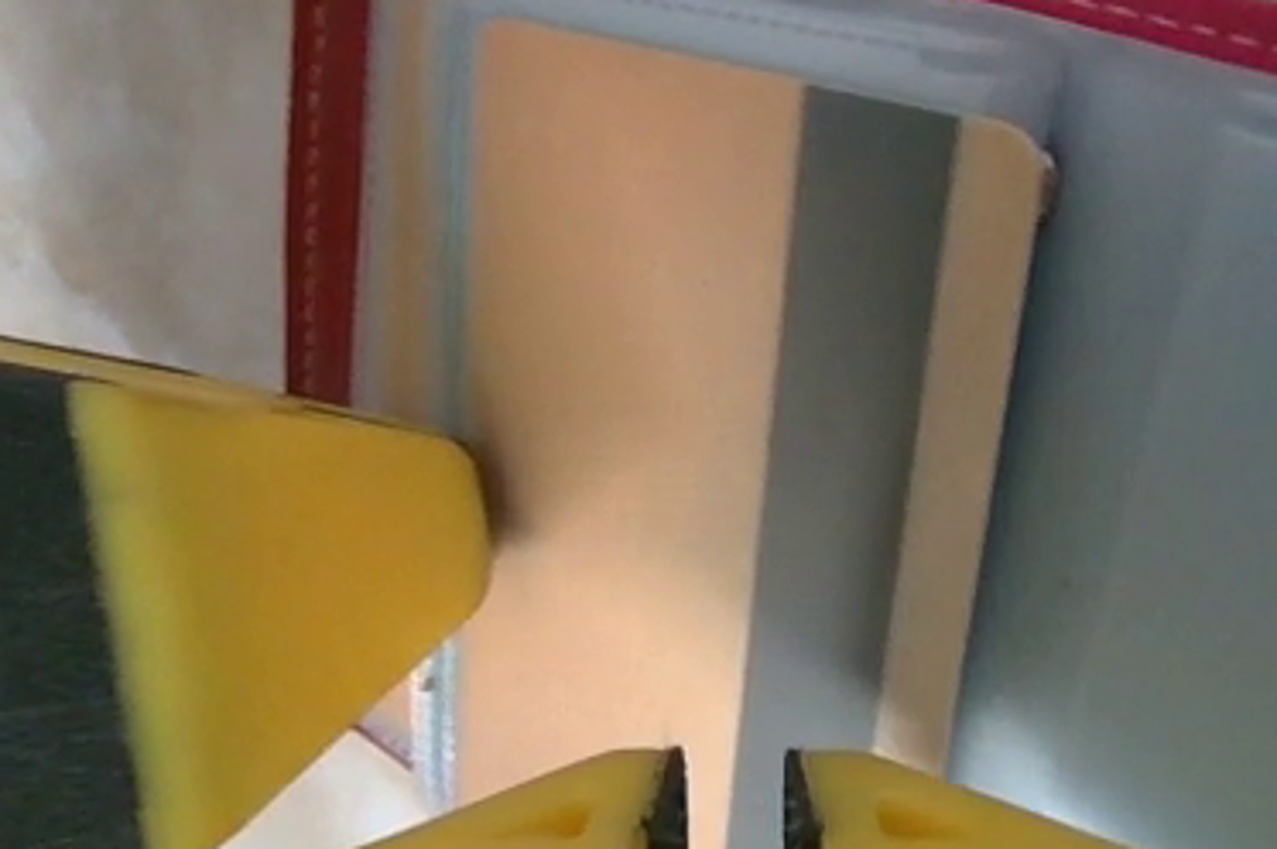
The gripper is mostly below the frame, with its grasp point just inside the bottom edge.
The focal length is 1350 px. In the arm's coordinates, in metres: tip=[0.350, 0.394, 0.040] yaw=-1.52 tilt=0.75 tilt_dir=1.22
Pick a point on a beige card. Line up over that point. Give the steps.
Beige card: at (628, 361)
Going straight down, the gripper lands at: (902, 706)
Gap right in the image ~ -0.026 m
Gap up in the image ~ 0.026 m
Image right, in the arm's axes = (cos(yaw), sin(yaw)) = (cos(-1.52), sin(-1.52)) = (0.051, -0.999)
Image up, in the arm's axes = (-sin(yaw), cos(yaw)) = (0.999, 0.051)
Move = gap right * image right + gap up * image up = -0.026 * (0.051, -0.999) + 0.026 * (0.999, 0.051) = (0.025, 0.027) m
Target = tip + move = (0.350, 0.394) + (0.025, 0.027) = (0.375, 0.421) m
Distance to move = sqrt(0.025**2 + 0.027**2) = 0.037 m
Already lined up (within 0.02 m)? 0.037 >= 0.02, so no
